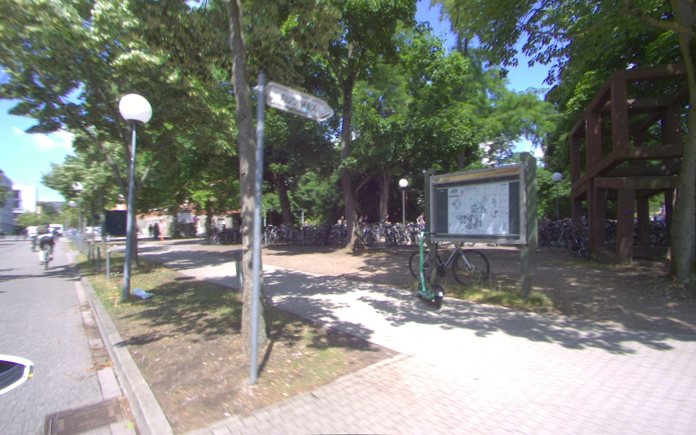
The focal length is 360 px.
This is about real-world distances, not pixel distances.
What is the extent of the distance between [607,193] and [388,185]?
2080 centimetres

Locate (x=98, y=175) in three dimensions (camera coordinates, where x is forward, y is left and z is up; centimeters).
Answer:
(1639, 1152, 213)

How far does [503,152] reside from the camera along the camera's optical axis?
32.1m

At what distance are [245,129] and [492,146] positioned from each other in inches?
1247

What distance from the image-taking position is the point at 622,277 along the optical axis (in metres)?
7.44

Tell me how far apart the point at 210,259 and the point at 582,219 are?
13940mm

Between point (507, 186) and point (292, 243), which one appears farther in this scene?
point (292, 243)

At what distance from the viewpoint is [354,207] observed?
46.9 ft

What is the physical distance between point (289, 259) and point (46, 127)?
9.28 metres

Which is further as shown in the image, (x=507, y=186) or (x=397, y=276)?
(x=397, y=276)

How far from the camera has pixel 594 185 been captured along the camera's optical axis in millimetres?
10763

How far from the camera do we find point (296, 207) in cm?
4753

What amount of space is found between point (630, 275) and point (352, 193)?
29.8ft

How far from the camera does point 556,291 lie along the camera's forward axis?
241 inches

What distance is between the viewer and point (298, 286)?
25.5ft

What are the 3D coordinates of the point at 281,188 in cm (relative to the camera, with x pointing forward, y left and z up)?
(2425, 457, 235)

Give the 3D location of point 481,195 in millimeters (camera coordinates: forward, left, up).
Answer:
(6217, -2330, 480)

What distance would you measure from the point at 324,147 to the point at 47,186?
99.4ft

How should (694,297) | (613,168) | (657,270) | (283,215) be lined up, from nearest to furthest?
(694,297) → (657,270) → (613,168) → (283,215)

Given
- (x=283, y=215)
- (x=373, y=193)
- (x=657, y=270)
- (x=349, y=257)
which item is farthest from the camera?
(x=283, y=215)

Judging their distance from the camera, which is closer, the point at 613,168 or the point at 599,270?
the point at 599,270

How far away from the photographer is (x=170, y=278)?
937cm

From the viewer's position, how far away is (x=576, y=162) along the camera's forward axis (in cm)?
1274
